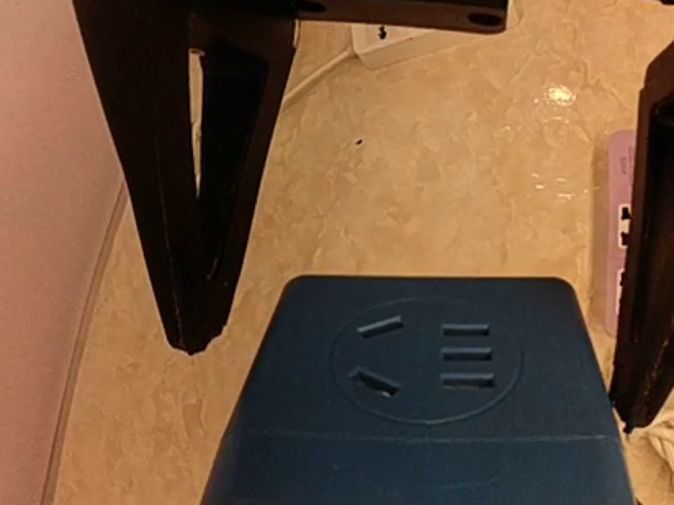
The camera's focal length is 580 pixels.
measured depth of point (277, 205) = 57 centimetres.
far object point (287, 275) vs point (537, 210) = Point (287, 275).
point (344, 435) distance from lens = 8 centimetres.
